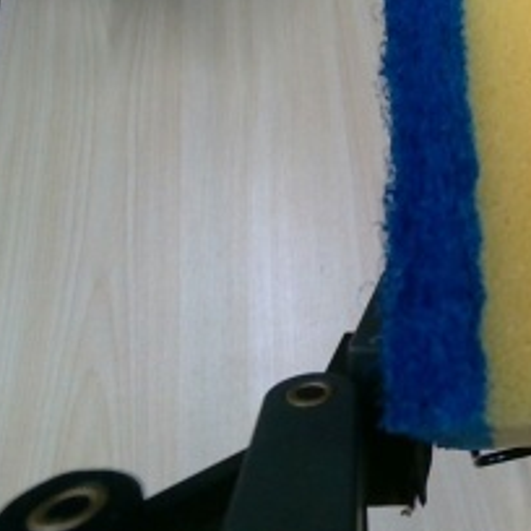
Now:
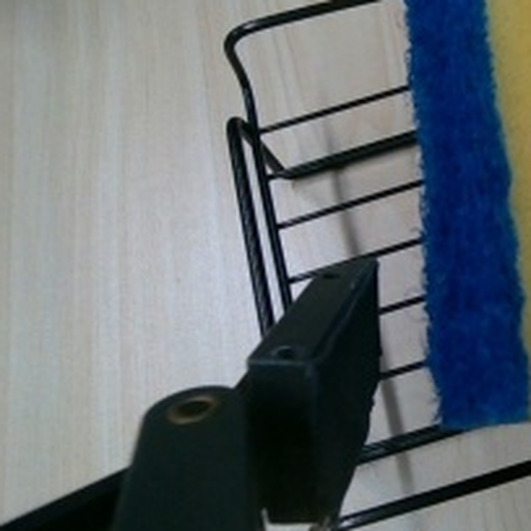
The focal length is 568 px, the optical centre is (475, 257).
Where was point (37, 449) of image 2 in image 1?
[203, 400]
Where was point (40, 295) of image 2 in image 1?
[204, 273]
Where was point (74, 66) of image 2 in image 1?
[231, 84]
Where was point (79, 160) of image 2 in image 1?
[236, 162]
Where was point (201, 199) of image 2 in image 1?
[342, 201]
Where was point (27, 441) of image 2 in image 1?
[195, 393]
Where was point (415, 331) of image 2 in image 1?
hidden
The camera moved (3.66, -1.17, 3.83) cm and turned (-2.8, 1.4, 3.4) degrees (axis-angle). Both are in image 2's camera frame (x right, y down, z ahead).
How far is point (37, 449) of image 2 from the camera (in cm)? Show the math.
In image 1: (203, 400)
Lens distortion: small
Corrected for the turn = (203, 400) rotated by (2.8, -1.4, -3.4) degrees = (197, 389)
Parallax in x = 197 − 37 = 160 px
Pixels from centre = 197 − 475 = -278 px
Depth = (focal length × move right − pixels from centre × move ahead) / parallax = (568 × 3.66 − (-278) × 3.83) / 160 = (2078.88 − (-1064.74)) / 160 = 3143.62 / 160 = 19.6 cm
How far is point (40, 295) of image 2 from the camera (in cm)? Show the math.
In image 1: (204, 273)
Lens distortion: small
Corrected for the turn = (204, 273) rotated by (2.8, -1.4, -3.4) degrees = (188, 262)
Parallax in x = 188 − 40 = 148 px
Pixels from centre = 188 − 475 = -287 px
Depth = (focal length × move right − pixels from centre × move ahead) / parallax = (568 × 3.66 − (-287) × 3.83) / 148 = (2078.88 − (-1099.21)) / 148 = 3178.09 / 148 = 21.5 cm
